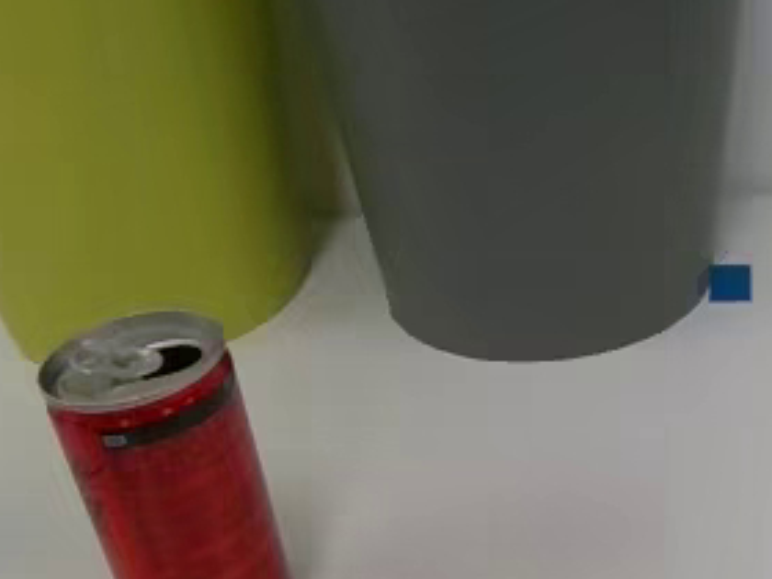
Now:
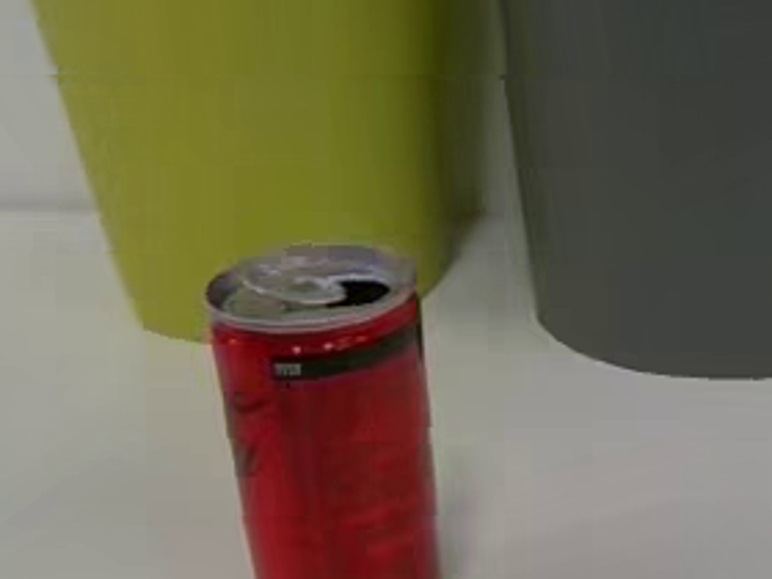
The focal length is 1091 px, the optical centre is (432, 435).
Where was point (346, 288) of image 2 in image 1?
[163, 355]
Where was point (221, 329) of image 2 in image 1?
[54, 410]
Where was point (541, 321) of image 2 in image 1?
[393, 317]
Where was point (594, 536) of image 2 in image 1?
[436, 529]
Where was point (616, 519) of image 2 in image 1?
[456, 511]
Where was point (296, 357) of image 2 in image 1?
[122, 429]
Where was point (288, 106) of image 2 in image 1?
[128, 147]
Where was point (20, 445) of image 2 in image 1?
out of view
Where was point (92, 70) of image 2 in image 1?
out of view
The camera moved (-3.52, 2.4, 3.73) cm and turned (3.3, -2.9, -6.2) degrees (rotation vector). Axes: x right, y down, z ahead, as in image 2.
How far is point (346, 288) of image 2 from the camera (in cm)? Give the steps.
Match in image 1: (163, 355)
Lens distortion: small
Without the rotation = (163, 355) rotated by (-3.3, 2.9, 6.2) degrees = (228, 393)
Shift in x = 228 - 346 = -118 px
Pixels from centre = 228 - 432 = -204 px
Depth = (focal length * move right - pixels from centre * move ahead) / shift = (1091 * (-3.52) - (-204) * 3.73) / (-118) = (-3840.32 - (-760.92)) / (-118) = -3079.4 / (-118) = 26.1 cm
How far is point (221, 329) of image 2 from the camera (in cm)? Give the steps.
Match in image 1: (54, 410)
Lens distortion: small
Without the rotation = (54, 410) rotated by (-3.3, 2.9, 6.2) degrees = (116, 436)
Shift in y = 436 - 329 = 107 px
Pixels from centre = 436 - 435 = 1 px
Depth = (focal length * move down - pixels from centre * move ahead) / shift = (1091 * 2.4 - 1 * 3.73) / 107 = (2618.4 - 3.73) / 107 = 2614.67 / 107 = 24.4 cm
